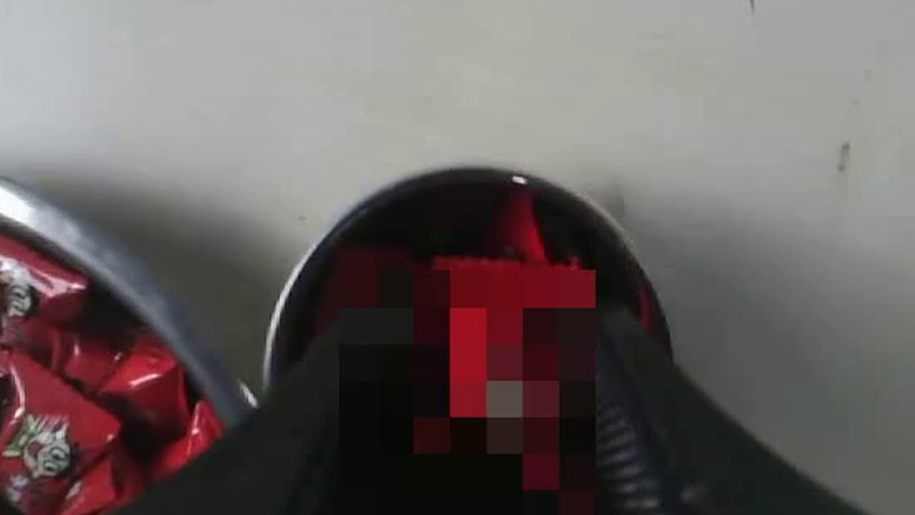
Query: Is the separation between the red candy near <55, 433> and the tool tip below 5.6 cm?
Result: No.
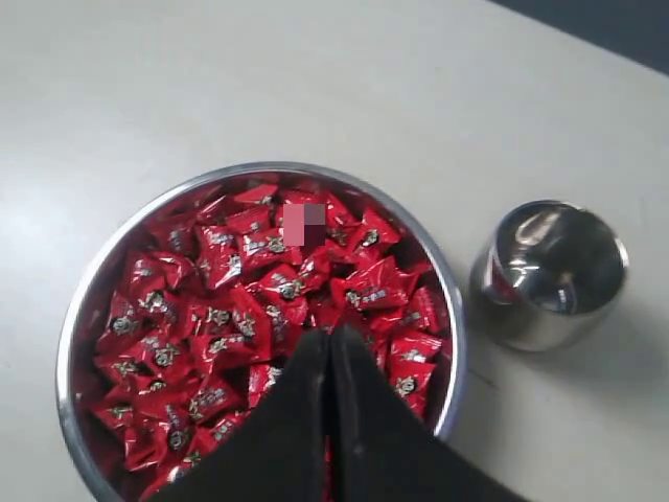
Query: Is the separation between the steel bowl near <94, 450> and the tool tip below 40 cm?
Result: Yes.
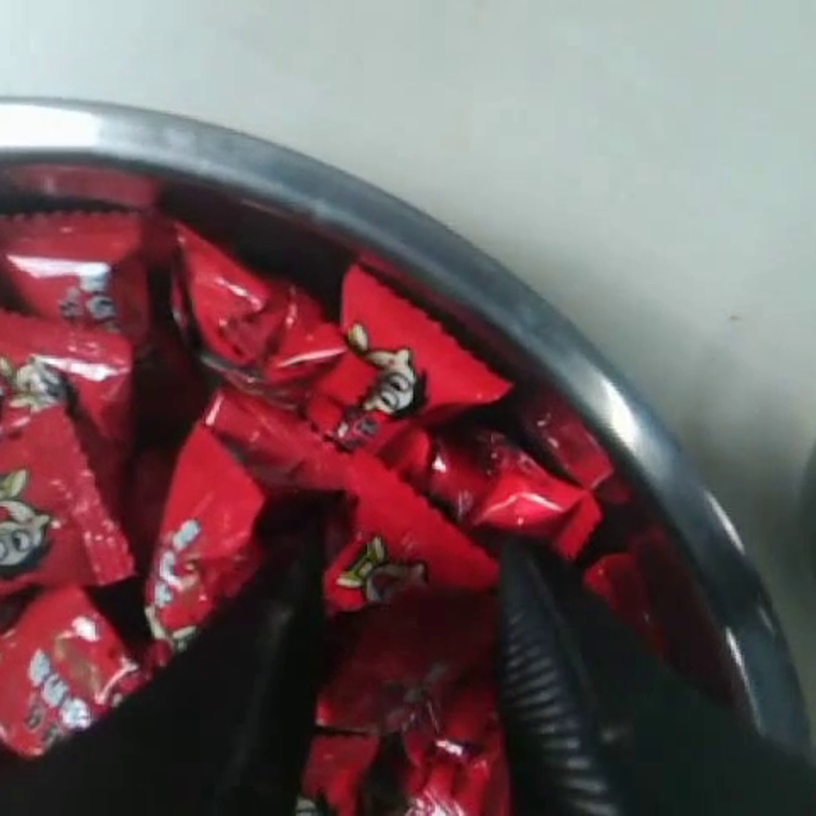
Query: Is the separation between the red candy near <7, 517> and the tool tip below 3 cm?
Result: No.
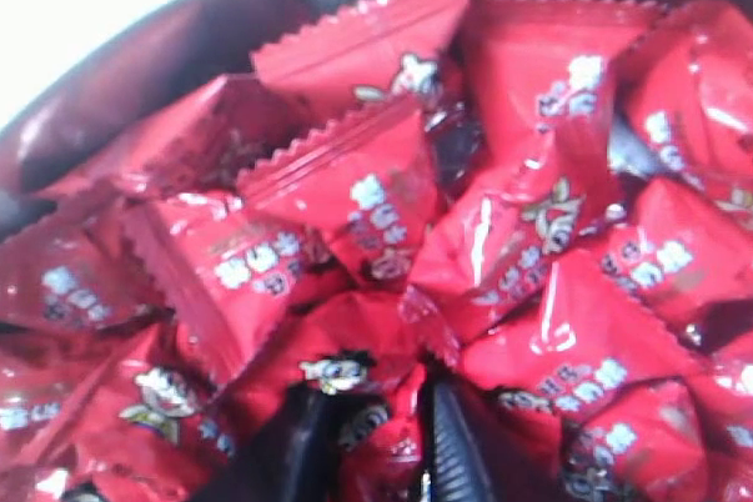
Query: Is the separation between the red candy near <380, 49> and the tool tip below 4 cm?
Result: No.
